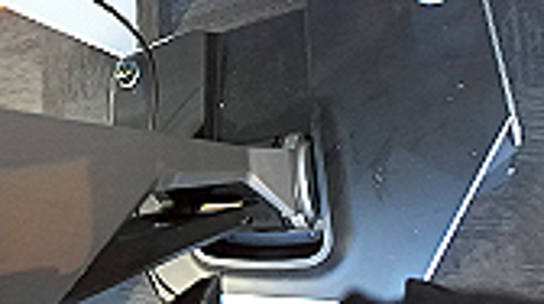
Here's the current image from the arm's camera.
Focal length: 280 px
Input: Which is more close to camera, point (338, 240) or point (312, 63)?
Output: Point (338, 240).
Input: what's the real distance point (312, 63) to point (354, 189)
Round it.
Output: Roughly 20 cm.
Input: What's the straight distance from point (228, 263) over to point (493, 63)? Round it.
Output: Roughly 44 cm.
Input: If I'm looking through this camera, how far away is point (493, 63)? Round it.
Output: Roughly 35 cm.
